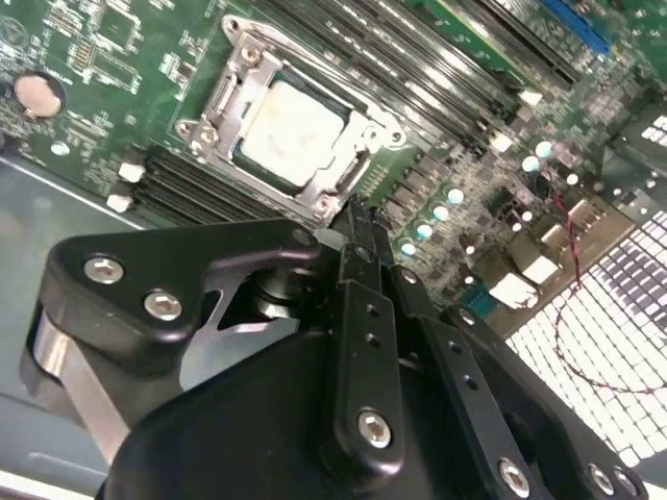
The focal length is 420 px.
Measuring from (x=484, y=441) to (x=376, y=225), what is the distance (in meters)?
0.092

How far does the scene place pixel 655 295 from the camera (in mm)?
179

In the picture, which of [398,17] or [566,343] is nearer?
[398,17]

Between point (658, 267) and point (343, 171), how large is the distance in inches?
6.01

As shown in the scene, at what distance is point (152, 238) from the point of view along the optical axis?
0.082 metres

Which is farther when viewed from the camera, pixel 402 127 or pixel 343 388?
pixel 402 127

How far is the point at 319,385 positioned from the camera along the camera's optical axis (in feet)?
0.245

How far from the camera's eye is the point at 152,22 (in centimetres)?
18.7

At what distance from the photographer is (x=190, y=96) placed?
0.668 ft

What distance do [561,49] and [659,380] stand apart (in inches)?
5.92

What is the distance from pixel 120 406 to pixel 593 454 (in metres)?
0.089

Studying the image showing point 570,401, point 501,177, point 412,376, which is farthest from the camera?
point 501,177

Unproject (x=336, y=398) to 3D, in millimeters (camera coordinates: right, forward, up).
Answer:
(1, 65, -24)

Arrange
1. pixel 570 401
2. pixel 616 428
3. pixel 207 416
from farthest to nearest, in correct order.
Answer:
pixel 570 401, pixel 616 428, pixel 207 416

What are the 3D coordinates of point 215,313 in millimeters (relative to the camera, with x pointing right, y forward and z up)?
(-26, 93, -15)

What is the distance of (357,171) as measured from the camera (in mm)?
219

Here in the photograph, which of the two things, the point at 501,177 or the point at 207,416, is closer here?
the point at 207,416

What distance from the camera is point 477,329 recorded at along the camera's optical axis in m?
0.112

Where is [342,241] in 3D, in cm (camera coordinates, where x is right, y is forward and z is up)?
(0.3, 13.3, 0.2)

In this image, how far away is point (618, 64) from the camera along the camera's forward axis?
19.5 centimetres

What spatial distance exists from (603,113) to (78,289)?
0.240 metres

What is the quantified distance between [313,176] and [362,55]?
6.3 cm

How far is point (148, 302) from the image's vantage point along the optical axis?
6.8 centimetres
